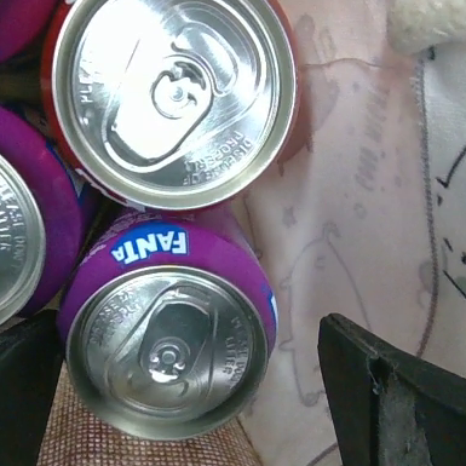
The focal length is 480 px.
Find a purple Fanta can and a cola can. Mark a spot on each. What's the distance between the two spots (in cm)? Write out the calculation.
Purple Fanta can: at (167, 317), depth ≈ 12.0 cm
Cola can: at (172, 103), depth ≈ 10.6 cm
Difference in the image plane ≈ 4.9 cm
Depth difference = 12.0 - 10.6 = 1.4 cm
Straight-line distance = sqrt(difference in the image plane^2 + depth difference^2) = sqrt(4.9^2 + 1.4^2) = 5.1 cm
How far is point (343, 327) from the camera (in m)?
0.13
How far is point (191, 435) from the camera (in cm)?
13.0
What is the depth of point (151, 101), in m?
0.10
